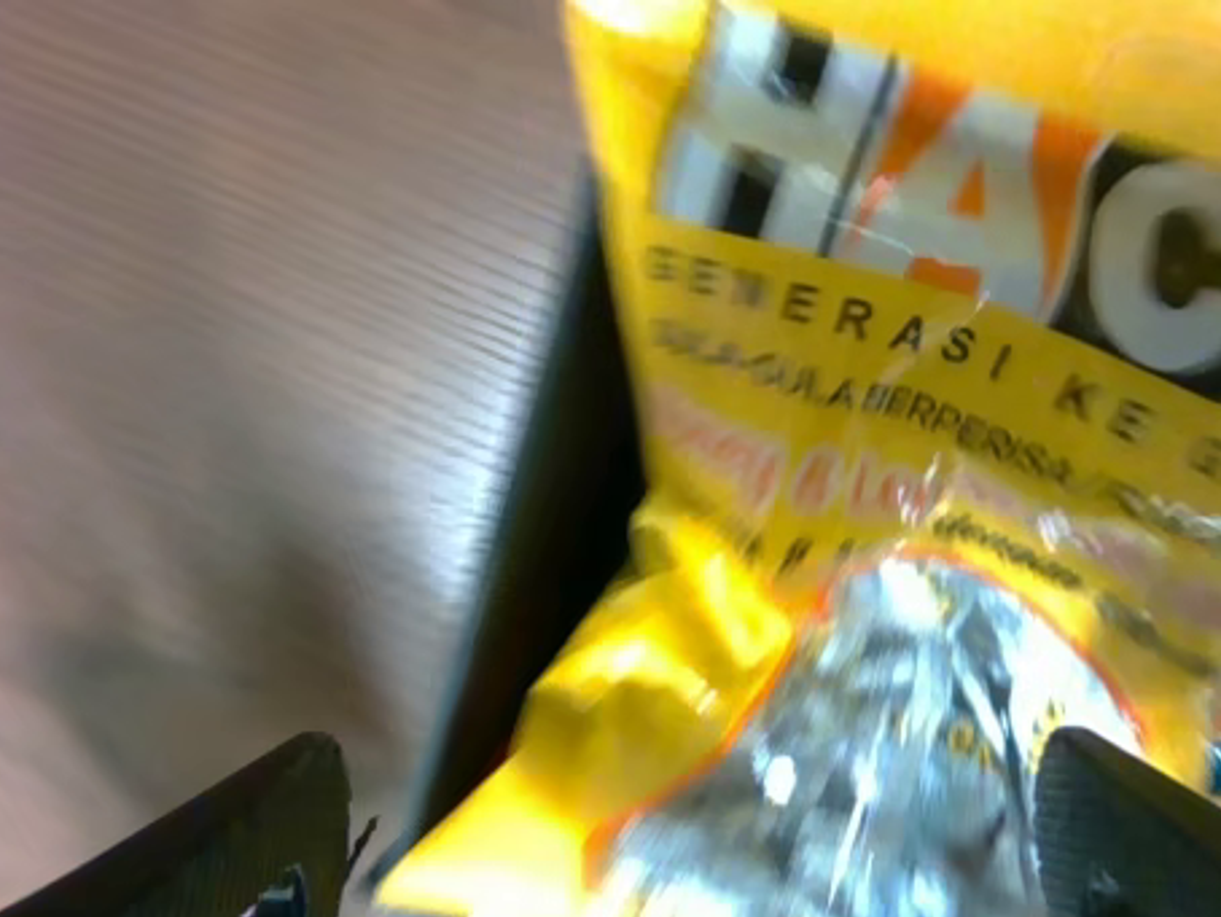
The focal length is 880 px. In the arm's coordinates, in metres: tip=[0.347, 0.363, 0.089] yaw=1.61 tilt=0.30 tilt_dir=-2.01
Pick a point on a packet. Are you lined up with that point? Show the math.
Packet: at (918, 428)
Where the gripper would land: (730, 683)
Error right in the picture: about 0.021 m
Error up in the picture: about 0.032 m
Picture right, in the arm's axes = (cos(yaw), sin(yaw)) = (cos(1.61), sin(1.61)) = (-0.039, 0.999)
Picture up, in the arm's axes = (-sin(yaw), cos(yaw)) = (-0.999, -0.039)
Move = error right * picture right + error up * picture up = 0.021 * (-0.039, 0.999) + 0.032 * (-0.999, -0.039) = (-0.033, 0.020) m
Goal = tip + move = (0.347, 0.363) + (-0.033, 0.020) = (0.314, 0.383) m
Distance to move = sqrt((-0.033)^2 + 0.020^2) = 0.039 m
Lined up (within 0.02 m)? 0.039 >= 0.02, so no
